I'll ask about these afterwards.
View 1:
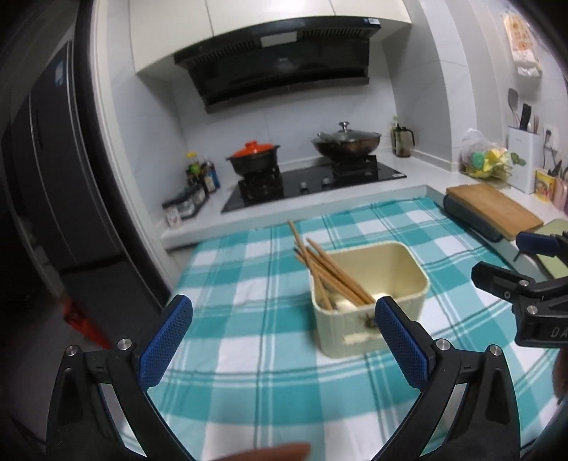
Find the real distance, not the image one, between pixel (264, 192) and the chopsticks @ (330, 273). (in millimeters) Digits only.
633
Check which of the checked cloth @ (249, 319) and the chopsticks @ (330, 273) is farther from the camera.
checked cloth
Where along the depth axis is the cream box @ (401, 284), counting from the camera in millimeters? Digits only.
333
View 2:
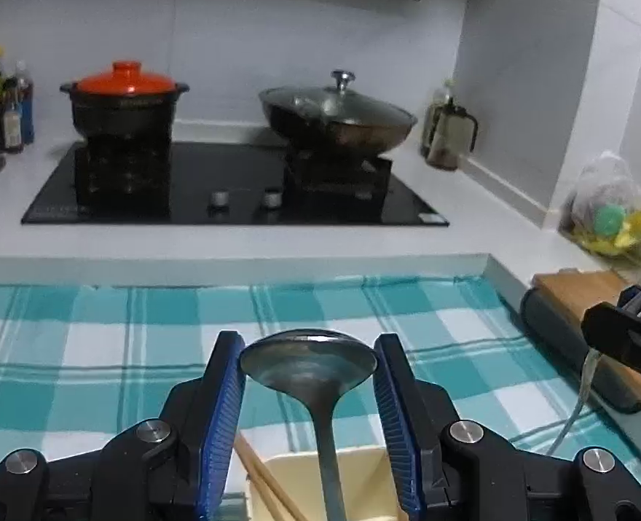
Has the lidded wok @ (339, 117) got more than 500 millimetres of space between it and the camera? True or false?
true
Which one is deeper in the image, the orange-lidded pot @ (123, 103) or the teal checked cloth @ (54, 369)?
orange-lidded pot
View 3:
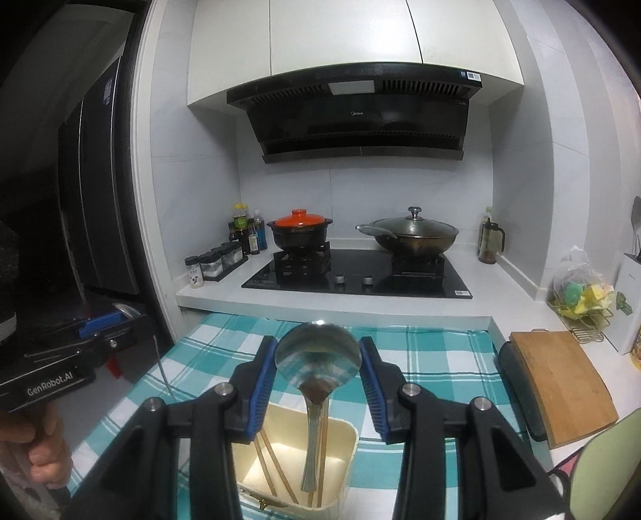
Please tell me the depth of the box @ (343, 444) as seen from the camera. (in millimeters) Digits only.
279
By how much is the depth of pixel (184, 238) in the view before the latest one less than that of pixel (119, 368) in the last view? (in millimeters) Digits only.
639
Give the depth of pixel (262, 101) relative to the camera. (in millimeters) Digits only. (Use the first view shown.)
1029
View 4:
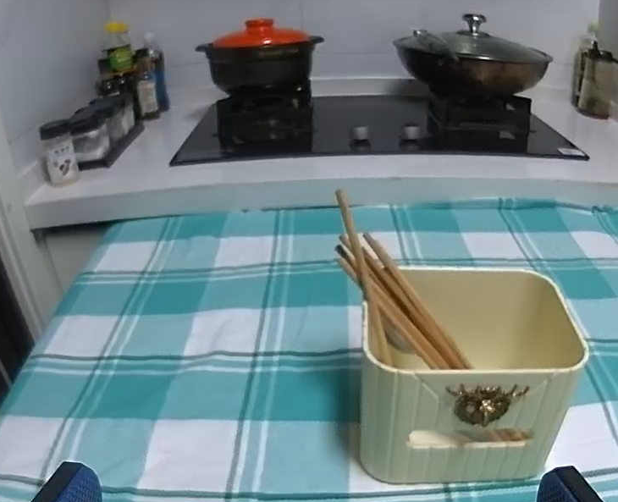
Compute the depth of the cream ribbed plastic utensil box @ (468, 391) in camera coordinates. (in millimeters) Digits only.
323
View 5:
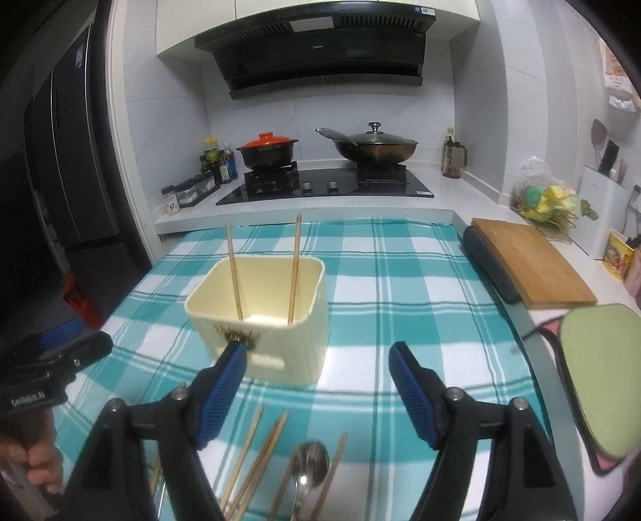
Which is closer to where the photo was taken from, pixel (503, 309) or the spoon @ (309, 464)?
spoon @ (309, 464)
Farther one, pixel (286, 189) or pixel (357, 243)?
pixel (286, 189)
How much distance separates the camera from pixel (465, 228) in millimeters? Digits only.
531
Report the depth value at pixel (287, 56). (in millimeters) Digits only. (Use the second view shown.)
1040
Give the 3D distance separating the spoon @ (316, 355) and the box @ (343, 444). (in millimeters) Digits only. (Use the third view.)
268
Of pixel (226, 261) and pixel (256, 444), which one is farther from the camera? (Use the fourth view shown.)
pixel (226, 261)
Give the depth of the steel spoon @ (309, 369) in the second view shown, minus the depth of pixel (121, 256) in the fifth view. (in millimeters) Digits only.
-705
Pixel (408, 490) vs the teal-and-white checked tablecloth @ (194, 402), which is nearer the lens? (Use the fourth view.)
pixel (408, 490)
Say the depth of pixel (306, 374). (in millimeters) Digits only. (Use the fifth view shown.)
289
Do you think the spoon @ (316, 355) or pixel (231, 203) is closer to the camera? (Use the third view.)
spoon @ (316, 355)
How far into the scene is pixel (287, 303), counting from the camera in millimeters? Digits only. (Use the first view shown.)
434
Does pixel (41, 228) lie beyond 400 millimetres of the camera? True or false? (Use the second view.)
true
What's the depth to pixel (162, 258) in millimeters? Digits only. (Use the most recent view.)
649
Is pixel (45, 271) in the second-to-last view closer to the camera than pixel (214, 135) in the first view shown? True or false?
true
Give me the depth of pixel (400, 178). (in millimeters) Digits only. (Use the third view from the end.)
989
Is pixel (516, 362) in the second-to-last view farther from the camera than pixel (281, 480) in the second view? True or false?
true
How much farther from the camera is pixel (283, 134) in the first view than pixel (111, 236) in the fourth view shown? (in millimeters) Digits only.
343
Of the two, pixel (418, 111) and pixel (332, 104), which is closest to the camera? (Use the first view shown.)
pixel (418, 111)
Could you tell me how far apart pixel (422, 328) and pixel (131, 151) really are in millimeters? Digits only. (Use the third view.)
1031
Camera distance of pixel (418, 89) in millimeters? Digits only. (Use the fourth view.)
1249
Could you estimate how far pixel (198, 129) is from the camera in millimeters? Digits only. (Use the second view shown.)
1056
